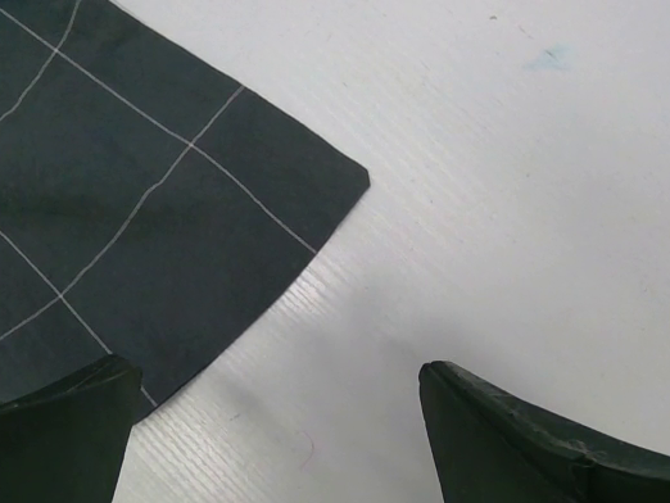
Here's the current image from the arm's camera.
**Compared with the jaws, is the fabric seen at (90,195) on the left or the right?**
left

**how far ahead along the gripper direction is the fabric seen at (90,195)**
4.0 inches

